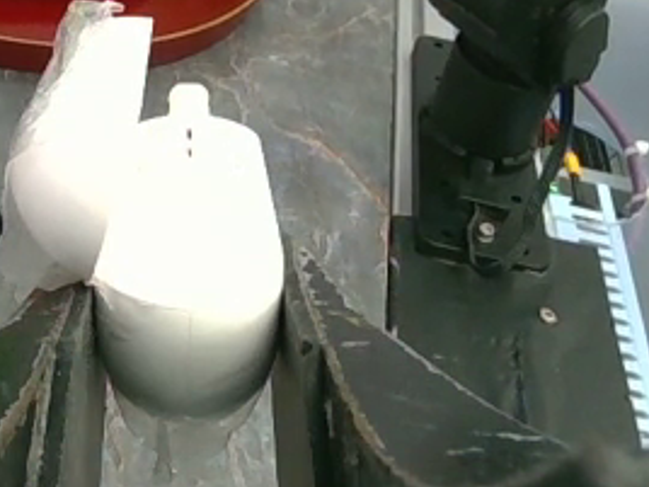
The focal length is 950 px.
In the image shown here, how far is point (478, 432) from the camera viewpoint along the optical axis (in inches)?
3.28

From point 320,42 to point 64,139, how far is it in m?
0.518

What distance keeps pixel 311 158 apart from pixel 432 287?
0.343ft

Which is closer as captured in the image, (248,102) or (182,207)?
(182,207)

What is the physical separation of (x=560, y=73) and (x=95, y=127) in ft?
1.313

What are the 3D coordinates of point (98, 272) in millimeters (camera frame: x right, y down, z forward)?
(-28, 4, 115)

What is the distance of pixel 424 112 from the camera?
1.831ft

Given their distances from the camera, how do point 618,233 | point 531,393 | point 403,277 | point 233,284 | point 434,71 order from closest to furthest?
point 233,284 < point 531,393 < point 403,277 < point 618,233 < point 434,71

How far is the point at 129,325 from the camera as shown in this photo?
11.2 cm

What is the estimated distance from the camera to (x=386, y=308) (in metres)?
0.473

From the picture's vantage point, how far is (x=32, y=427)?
0.082m

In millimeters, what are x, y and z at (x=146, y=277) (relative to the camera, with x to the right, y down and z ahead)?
(-21, 4, 111)

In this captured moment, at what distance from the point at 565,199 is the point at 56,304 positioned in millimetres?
477

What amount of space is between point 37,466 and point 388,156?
0.480m

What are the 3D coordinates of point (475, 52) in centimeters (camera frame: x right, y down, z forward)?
(7.9, -10.2, 50.6)

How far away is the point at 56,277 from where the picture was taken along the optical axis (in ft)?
0.395

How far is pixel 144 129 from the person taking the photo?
0.138 m

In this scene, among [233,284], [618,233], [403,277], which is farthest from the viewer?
[618,233]

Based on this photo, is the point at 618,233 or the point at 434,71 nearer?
the point at 618,233

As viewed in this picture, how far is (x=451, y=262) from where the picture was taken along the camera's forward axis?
1.638ft

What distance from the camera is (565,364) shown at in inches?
18.46

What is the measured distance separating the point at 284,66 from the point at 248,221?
0.480 meters

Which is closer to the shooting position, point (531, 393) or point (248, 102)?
point (531, 393)
